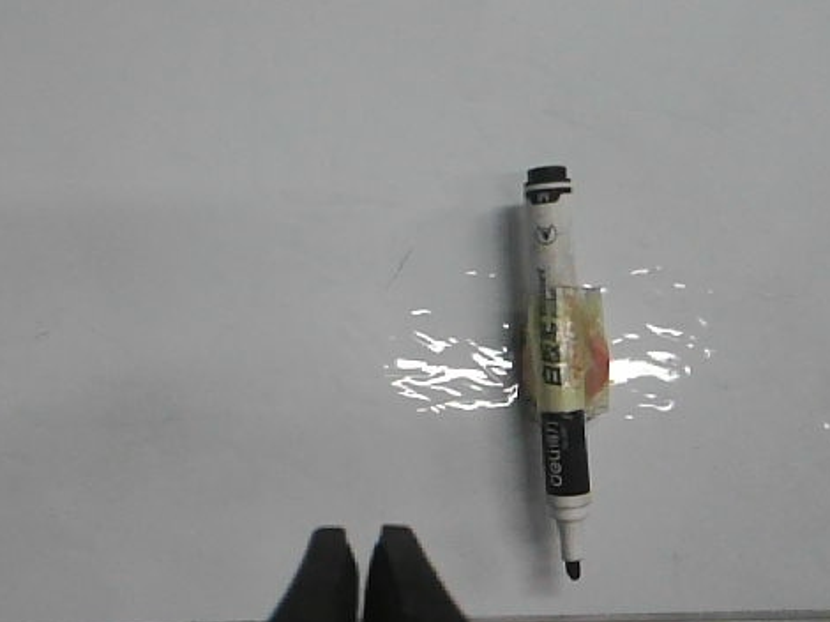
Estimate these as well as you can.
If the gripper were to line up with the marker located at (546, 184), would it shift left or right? right
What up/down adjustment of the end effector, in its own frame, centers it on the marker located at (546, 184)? 2 centimetres up
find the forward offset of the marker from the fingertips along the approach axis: 18 centimetres
